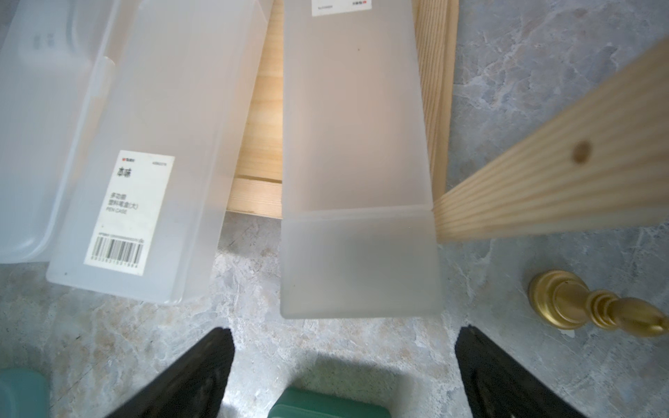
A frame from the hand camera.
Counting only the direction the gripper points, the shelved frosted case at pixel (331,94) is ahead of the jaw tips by 0.075 meters.
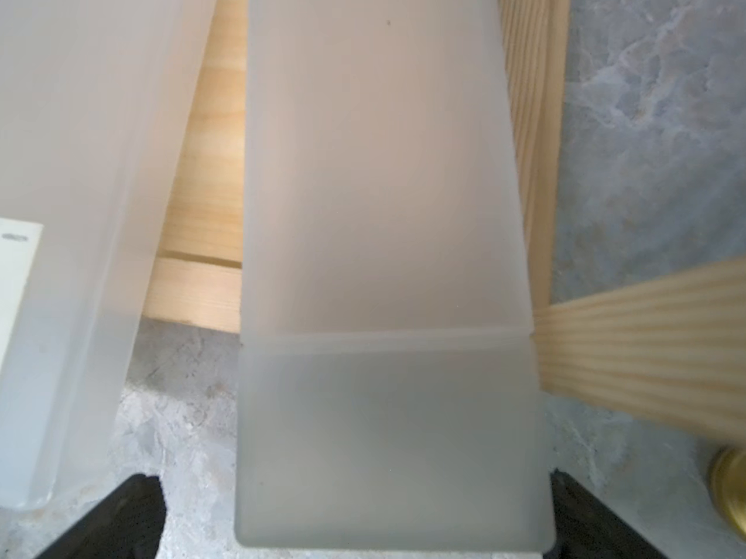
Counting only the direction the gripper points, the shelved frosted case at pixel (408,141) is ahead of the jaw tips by 0.050 meters.
